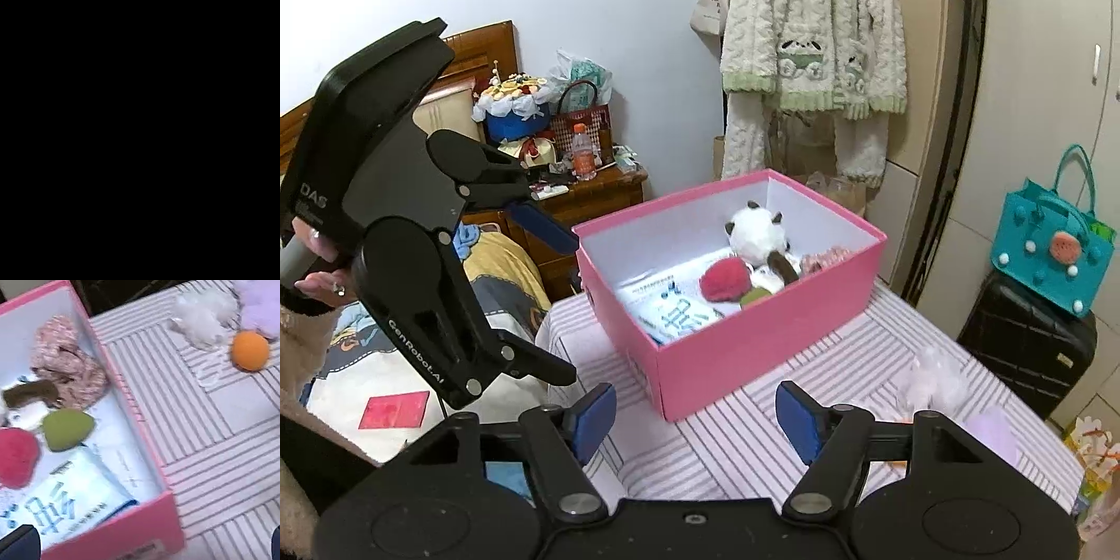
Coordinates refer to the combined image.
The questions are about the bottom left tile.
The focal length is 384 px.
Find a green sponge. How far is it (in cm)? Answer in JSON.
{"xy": [66, 429], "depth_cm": 37.0}
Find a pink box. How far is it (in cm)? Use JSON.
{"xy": [128, 554], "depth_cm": 26.6}
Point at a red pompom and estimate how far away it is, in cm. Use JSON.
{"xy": [12, 457], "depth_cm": 35.6}
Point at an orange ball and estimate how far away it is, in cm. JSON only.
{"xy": [249, 352], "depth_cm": 38.6}
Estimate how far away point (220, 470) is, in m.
0.349
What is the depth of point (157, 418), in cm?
39.5
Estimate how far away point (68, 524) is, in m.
0.325
